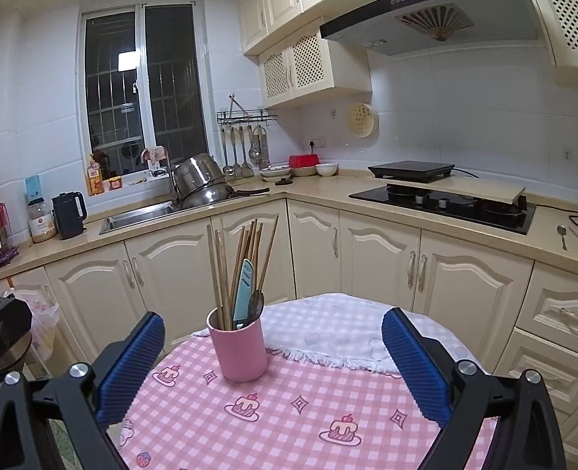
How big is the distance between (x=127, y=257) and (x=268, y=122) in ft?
4.508

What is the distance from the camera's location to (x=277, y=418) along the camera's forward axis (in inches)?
12.32

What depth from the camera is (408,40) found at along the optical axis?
97.1cm

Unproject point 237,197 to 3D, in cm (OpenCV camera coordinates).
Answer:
(-26.5, -19.5, 138.9)

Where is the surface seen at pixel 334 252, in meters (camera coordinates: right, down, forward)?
(0.209, 0.078, 1.234)

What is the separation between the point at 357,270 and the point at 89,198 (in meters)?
1.569

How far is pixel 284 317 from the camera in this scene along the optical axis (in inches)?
21.33

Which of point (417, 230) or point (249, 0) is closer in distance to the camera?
point (417, 230)

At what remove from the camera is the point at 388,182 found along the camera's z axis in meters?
1.031

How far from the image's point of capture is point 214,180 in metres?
1.438

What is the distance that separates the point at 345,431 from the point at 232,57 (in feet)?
6.811

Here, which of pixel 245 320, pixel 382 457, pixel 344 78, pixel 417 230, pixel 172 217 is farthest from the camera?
pixel 344 78

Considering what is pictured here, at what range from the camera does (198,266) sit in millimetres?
1260

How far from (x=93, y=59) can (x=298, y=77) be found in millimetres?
1380

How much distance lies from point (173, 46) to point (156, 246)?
4.672ft

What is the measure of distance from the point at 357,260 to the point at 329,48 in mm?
1076

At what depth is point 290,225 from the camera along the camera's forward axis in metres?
1.481

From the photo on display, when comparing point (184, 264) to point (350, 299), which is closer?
point (350, 299)

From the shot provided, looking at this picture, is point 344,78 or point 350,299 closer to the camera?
point 350,299

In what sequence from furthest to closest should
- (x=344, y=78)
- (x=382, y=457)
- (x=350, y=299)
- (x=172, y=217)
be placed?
(x=344, y=78)
(x=172, y=217)
(x=350, y=299)
(x=382, y=457)

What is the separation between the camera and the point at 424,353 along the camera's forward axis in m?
0.081

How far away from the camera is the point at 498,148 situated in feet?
3.002

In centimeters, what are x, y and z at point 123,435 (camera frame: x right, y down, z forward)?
(-23.3, 29.2, 25.8)
